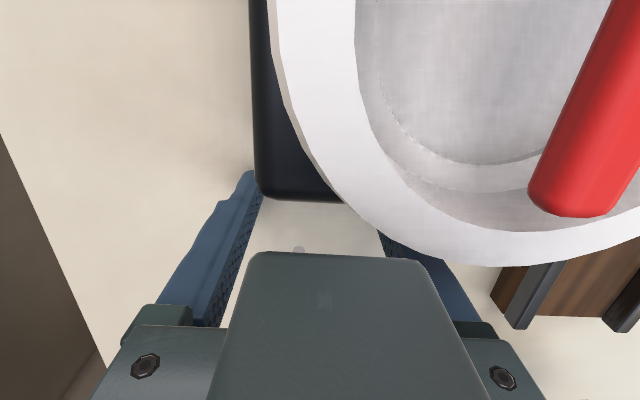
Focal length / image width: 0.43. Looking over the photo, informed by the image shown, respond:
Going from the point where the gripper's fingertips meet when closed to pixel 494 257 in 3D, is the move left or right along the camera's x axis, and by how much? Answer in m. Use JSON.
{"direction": "right", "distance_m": 0.036}

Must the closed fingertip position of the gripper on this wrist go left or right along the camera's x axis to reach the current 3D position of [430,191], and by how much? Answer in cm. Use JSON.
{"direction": "right", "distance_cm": 2.4}

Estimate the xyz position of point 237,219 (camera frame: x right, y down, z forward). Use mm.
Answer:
(-33, 8, 117)

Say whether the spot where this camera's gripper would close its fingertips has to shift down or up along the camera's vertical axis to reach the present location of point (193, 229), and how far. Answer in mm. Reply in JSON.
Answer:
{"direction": "down", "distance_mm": 26}

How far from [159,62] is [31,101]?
0.07m

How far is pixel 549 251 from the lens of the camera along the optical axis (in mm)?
57

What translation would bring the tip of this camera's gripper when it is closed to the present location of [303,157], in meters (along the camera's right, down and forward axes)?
(-0.005, -0.008, -0.064)

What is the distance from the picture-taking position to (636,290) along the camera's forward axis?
0.589 ft

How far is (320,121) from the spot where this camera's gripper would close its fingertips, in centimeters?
12.5

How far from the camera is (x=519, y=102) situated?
6.2 centimetres

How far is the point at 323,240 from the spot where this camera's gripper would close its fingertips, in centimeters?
3.8

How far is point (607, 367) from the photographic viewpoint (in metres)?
0.26

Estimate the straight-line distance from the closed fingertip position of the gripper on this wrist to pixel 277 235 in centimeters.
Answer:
4.2

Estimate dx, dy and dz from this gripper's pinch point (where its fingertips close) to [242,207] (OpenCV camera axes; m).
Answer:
(-0.032, 0.010, -0.043)

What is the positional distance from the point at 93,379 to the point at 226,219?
1.51m

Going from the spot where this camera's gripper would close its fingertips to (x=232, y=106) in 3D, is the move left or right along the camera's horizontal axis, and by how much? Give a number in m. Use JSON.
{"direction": "left", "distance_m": 0.043}

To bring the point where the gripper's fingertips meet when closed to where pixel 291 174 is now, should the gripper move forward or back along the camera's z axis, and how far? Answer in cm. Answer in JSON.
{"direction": "back", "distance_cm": 6.1}

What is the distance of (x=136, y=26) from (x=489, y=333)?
0.18 m

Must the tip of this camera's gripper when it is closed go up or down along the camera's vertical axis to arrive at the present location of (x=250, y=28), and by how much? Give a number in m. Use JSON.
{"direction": "up", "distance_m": 0.046}

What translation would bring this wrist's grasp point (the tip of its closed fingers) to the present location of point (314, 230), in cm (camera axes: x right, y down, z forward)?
(-0.2, 2.7, 1.4)
